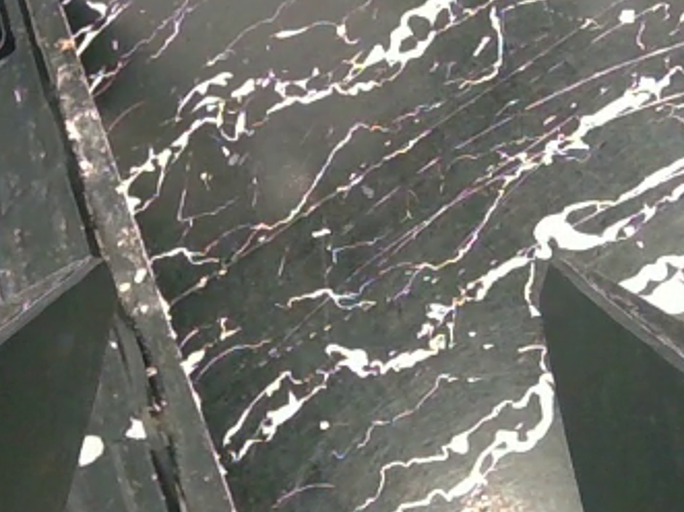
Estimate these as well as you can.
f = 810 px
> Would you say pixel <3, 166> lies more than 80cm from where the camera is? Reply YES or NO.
NO.
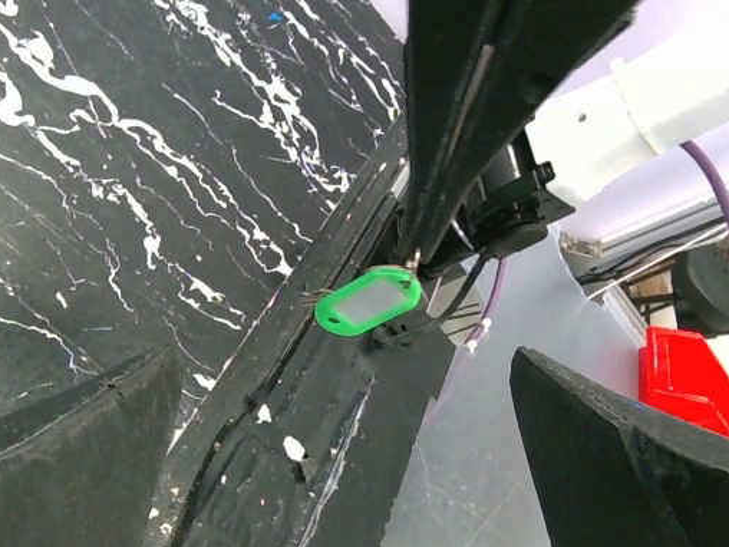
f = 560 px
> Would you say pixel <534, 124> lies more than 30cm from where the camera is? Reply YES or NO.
YES.
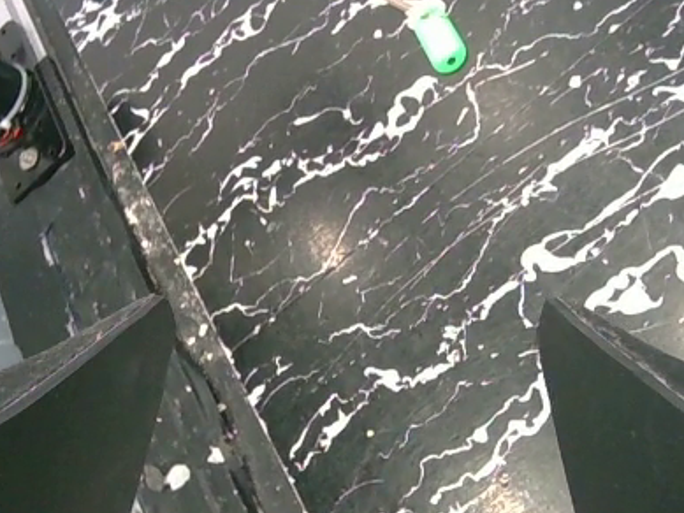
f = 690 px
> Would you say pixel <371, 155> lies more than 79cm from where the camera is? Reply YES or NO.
NO.
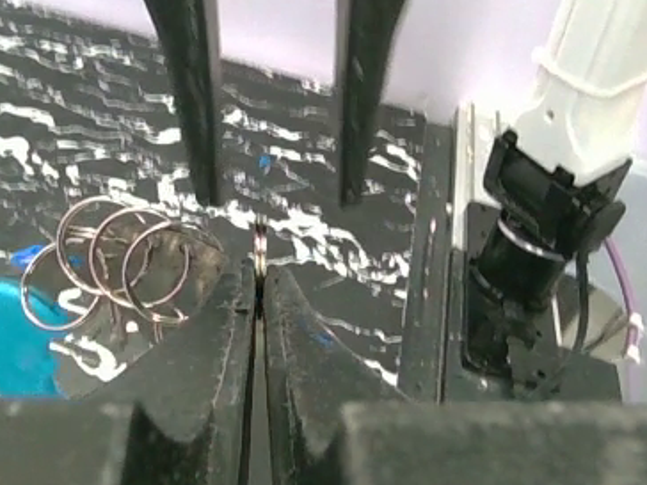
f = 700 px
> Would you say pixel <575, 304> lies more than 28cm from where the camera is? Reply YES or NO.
YES.
